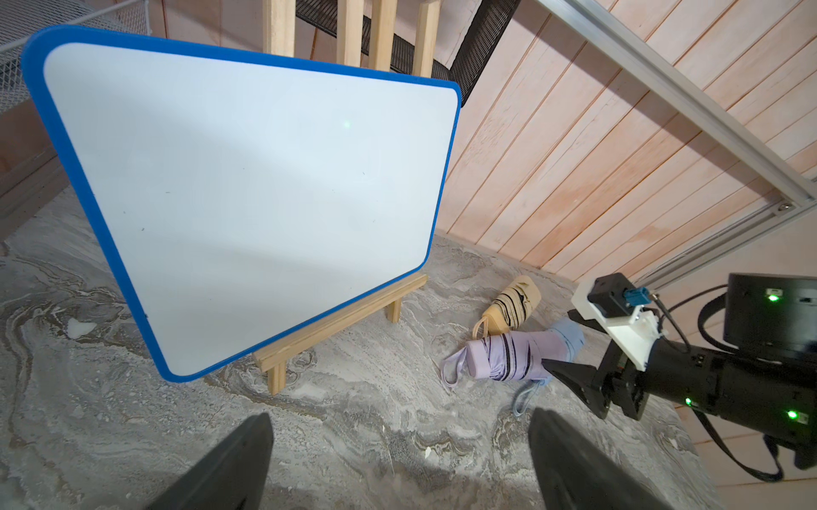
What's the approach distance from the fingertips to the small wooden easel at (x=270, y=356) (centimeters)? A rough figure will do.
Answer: about 12 centimeters
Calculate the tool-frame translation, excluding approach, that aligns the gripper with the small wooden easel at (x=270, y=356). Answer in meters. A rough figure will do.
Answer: left by 0.11 meters, down by 0.09 meters
